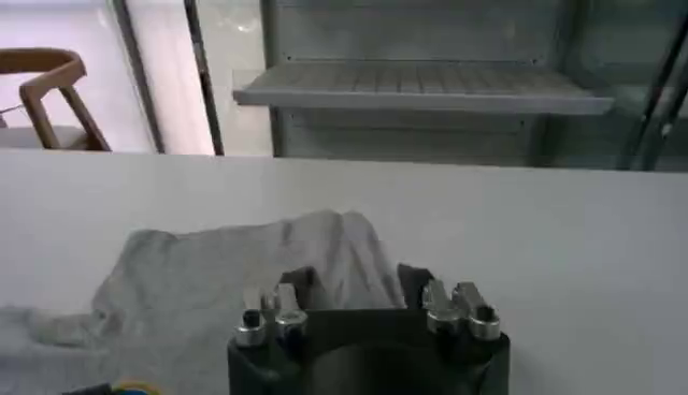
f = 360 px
Input: Could you estimate how far the spot at column 178, row 63 is from the camera? Measure in metres. Return JSON.
Output: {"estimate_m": 1.51}
Input: How much farther away does the spot at column 518, row 145 sit than the spot at column 85, row 219? Measure in metres. Return JSON.
Output: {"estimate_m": 0.92}
Input: Find the real distance, not the image one, between the spot at column 429, row 99 and the spot at column 457, row 280. Measure in metres. Return JSON.
Output: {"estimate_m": 0.70}
Input: Tell me which of the spot at column 419, row 145 and the spot at column 153, row 94 is more distant from the lens. Return JSON.
Output: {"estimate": "spot at column 153, row 94"}
